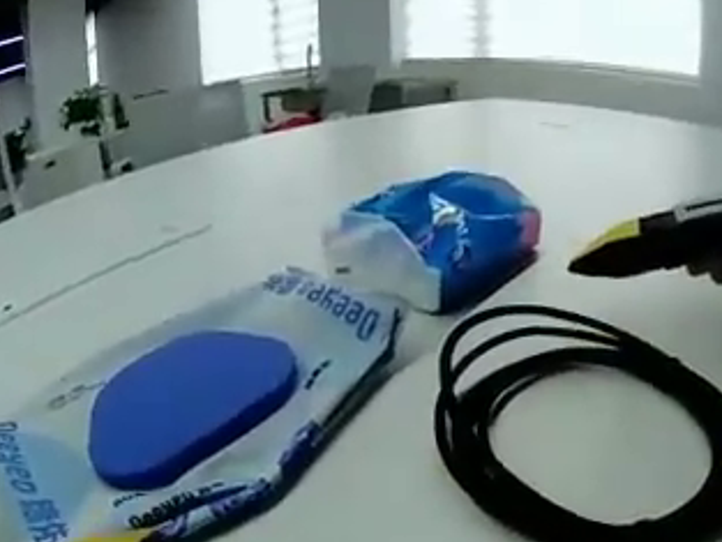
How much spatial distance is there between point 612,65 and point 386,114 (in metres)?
1.226

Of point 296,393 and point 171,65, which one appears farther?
point 171,65

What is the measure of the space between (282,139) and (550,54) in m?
1.659

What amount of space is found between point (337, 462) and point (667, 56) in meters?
2.238

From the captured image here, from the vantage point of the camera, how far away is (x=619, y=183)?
54.8cm

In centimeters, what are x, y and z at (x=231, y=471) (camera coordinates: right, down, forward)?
(-5.3, 7.6, 17.6)

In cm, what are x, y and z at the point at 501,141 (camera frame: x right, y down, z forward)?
(24.7, -23.8, 83.9)

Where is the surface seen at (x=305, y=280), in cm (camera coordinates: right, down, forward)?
(-3.2, 0.5, 28.0)

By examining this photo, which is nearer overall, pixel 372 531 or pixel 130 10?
pixel 372 531

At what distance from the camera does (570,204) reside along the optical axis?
467 millimetres

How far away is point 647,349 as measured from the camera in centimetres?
20.9

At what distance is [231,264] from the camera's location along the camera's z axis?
392mm

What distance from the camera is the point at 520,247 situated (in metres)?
0.331

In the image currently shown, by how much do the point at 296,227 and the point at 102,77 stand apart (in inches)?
279.91

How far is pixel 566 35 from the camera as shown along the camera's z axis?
1987 millimetres

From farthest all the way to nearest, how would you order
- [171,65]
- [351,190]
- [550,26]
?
[171,65] → [550,26] → [351,190]

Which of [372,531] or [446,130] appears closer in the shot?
[372,531]

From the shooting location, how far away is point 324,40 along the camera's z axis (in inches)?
117.68

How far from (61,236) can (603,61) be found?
86.67 inches

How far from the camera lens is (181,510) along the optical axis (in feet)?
0.505

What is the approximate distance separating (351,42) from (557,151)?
2.448m

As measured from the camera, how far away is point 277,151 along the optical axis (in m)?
0.924

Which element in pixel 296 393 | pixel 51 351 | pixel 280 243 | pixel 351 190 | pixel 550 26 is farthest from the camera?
pixel 550 26
